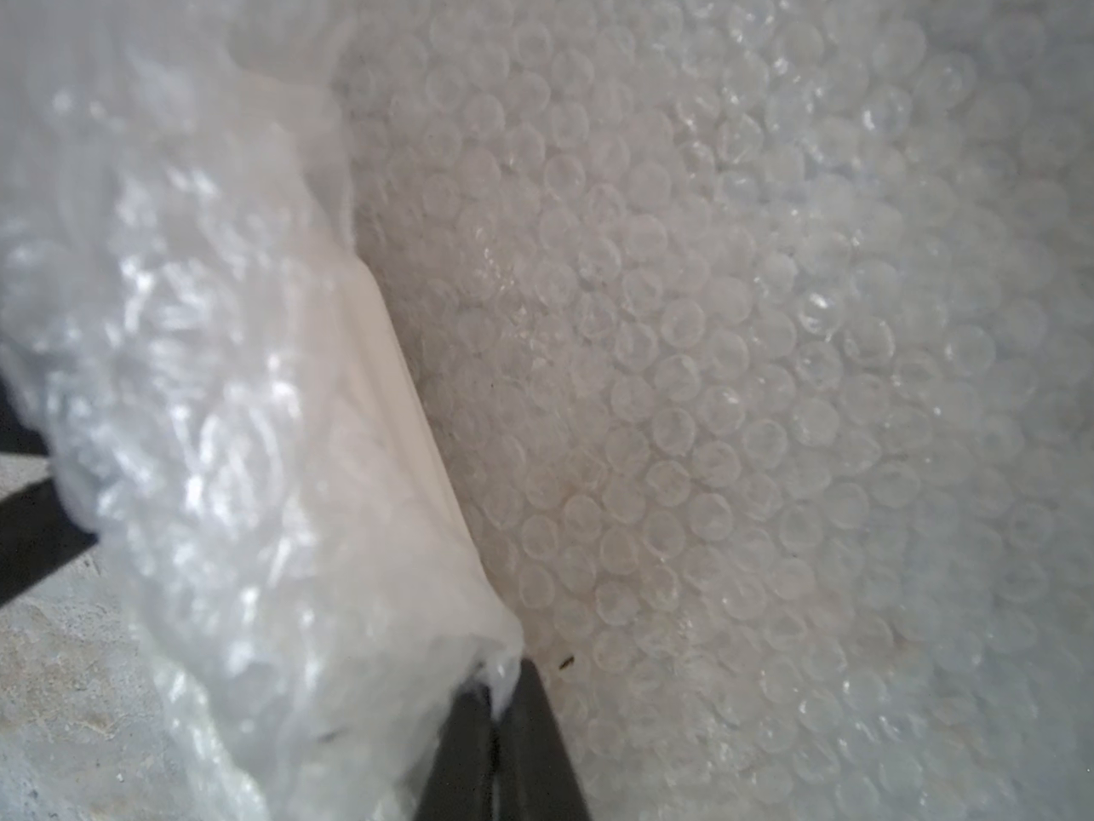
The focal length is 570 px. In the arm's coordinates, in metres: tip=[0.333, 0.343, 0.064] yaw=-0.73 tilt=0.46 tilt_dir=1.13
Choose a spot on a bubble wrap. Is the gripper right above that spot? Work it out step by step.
Bubble wrap: at (847, 132)
Where the gripper would land: (527, 569)
Error right in the image ≈ 0.069 m
Error up in the image ≈ 0.095 m
Image right, in the arm's axes = (cos(yaw), sin(yaw)) = (cos(-0.73), sin(-0.73)) = (0.745, -0.667)
Image up, in the arm's axes = (-sin(yaw), cos(yaw)) = (0.667, 0.745)
Move = error right × image right + error up × image up = 0.069 × (0.745, -0.667) + 0.095 × (0.667, 0.745) = (0.115, 0.025) m
Goal = tip + move = (0.333, 0.343) + (0.115, 0.025) = (0.448, 0.368) m
Length of the move = √(0.115² + 0.025²) = 0.118 m
Lined up (within 0.02 m)? 0.118 ≥ 0.02, so no
